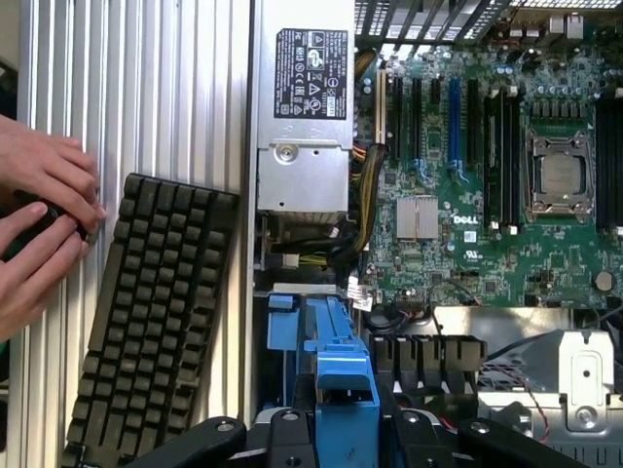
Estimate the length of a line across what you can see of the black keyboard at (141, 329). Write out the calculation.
Actual size ≈ 12.4 cm
Edge pixels: (94, 318), (210, 345)
Apparent size = √((210 − 94)² + (345 − 318)²) = 119 px
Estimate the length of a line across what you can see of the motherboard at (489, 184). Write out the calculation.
Actual size ≈ 28.7 cm
Edge pixels: (489, 46), (489, 304)
Apparent size = 304 − 46 = 258 px
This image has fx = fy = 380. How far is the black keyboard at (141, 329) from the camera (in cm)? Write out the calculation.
Depth = focal length × actual size / apparent size = 380 × 12.4 / 119 = 39.6 cm
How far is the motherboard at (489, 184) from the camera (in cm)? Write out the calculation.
Depth = focal length × actual size / apparent size = 380 × 28.7 / 258 = 42.3 cm
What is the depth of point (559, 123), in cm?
42.1
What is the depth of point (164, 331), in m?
0.404
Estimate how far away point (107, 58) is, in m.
0.450
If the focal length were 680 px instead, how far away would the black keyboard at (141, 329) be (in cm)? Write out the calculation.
Depth = focal length × actual size / apparent size = 680 × 12.4 / 119 = 70.9 cm
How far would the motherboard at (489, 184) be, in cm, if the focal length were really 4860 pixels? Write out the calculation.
Depth = focal length × actual size / apparent size = 4860 × 28.7 / 258 = 540.6 cm
